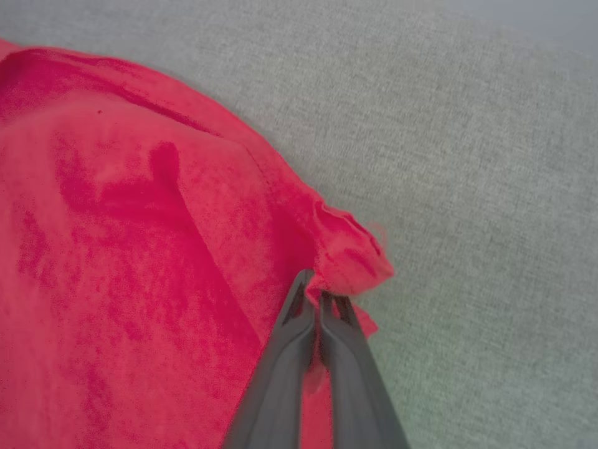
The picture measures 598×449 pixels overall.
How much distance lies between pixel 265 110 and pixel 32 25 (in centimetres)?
15.0

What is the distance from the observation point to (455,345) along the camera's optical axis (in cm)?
13.0

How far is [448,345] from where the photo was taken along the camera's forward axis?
0.426 ft

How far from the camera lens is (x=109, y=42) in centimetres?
17.0

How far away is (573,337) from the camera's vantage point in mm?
128

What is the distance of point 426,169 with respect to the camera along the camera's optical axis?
0.146 metres

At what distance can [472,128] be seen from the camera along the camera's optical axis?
0.492 feet

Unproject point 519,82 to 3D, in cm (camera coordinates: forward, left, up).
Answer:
(15.4, -11.5, 7.4)

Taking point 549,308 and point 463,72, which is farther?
point 463,72

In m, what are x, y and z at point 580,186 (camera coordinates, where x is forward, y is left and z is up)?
(0.142, -0.138, 0.019)

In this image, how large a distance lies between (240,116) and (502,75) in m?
0.138

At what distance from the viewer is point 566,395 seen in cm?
12.5

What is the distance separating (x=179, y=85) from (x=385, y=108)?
10.2cm

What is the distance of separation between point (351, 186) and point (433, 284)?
2.28 inches

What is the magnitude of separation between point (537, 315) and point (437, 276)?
4.7cm

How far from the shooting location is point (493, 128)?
0.150 metres

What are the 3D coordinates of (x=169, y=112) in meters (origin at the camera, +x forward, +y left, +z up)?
(0.145, 0.060, 0.052)

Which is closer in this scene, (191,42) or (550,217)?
(550,217)

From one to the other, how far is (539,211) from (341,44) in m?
0.131

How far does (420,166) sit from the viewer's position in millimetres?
146

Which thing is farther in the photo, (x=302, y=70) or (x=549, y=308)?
(x=302, y=70)
